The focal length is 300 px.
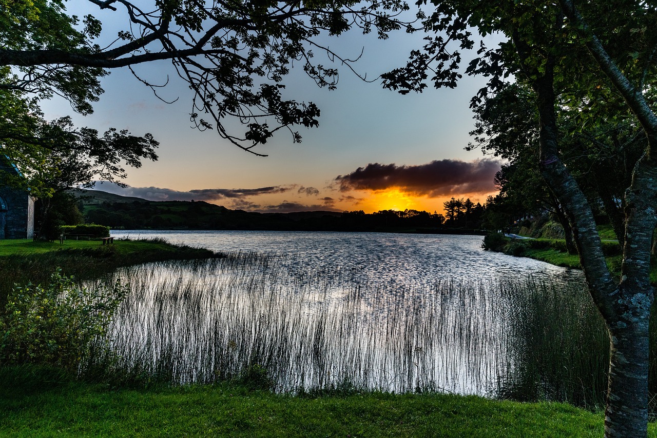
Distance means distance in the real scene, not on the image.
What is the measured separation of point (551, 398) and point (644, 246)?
5.48 meters

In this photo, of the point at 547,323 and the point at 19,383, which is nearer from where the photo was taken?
the point at 19,383

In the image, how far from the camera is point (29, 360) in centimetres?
612

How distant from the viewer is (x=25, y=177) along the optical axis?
20109 millimetres

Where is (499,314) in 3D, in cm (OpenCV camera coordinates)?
(717, 402, 1242)

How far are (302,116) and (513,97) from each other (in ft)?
10.5

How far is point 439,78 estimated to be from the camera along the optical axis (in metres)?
5.20

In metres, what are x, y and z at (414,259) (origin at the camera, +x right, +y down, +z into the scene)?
(11.12, 5.18, 38.03)

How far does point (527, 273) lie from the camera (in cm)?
2477

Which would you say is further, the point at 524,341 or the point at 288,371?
the point at 524,341

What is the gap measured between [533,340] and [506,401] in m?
4.28

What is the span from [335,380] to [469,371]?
380cm

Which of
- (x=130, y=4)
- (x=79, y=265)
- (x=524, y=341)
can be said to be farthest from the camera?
(x=79, y=265)

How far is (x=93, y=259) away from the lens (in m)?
22.3

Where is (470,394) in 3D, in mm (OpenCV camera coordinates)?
(3253, 4029, 6777)

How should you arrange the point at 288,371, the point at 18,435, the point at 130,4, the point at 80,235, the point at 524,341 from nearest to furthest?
the point at 18,435
the point at 130,4
the point at 288,371
the point at 524,341
the point at 80,235

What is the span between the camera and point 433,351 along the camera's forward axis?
30.3ft

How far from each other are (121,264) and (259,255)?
1592 cm

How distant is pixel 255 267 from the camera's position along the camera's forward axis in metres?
26.6

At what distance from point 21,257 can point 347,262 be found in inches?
1031

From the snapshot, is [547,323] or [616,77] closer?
[616,77]

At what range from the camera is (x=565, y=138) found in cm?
1484

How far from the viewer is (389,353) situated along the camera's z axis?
29.8 ft
